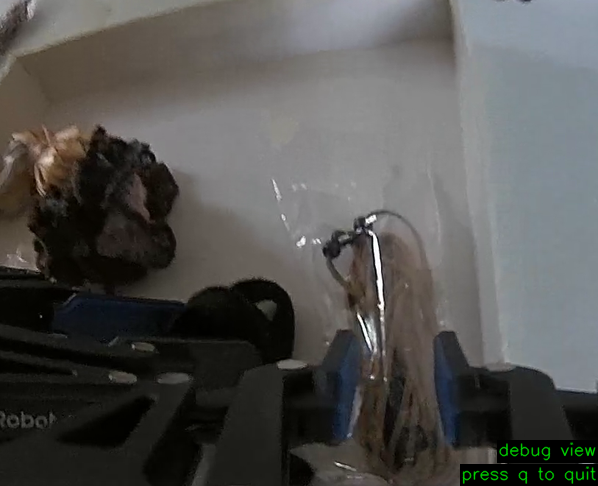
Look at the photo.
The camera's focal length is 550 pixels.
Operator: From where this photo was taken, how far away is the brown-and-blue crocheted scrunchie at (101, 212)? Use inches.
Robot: 10.2 in
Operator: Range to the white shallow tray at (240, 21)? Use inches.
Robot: 12.6 in
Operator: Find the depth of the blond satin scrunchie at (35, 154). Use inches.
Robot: 12.6 in
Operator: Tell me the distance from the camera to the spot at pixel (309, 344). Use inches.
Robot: 9.3 in
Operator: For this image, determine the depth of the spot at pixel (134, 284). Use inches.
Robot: 11.0 in
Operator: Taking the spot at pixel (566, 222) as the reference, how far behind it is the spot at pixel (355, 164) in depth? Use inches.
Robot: 2.0 in
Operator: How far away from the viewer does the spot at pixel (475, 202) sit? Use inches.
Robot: 9.0 in
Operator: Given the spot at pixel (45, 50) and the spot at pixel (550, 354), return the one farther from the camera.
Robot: the spot at pixel (45, 50)
